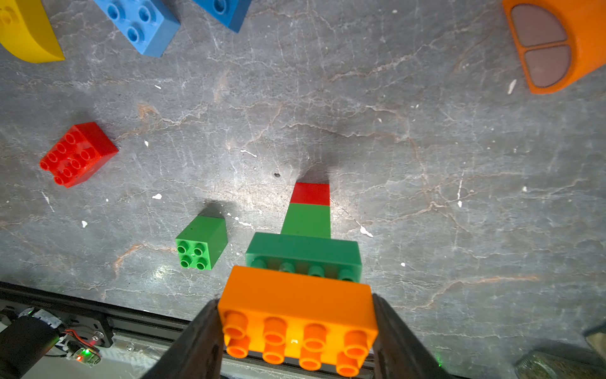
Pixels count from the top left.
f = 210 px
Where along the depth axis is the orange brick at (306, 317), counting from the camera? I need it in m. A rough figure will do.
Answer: 0.08 metres
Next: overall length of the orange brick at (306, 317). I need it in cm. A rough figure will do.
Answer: 6 centimetres
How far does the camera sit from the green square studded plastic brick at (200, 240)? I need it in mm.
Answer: 197 millimetres
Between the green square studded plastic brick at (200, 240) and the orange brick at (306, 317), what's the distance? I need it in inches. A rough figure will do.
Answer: 6 inches
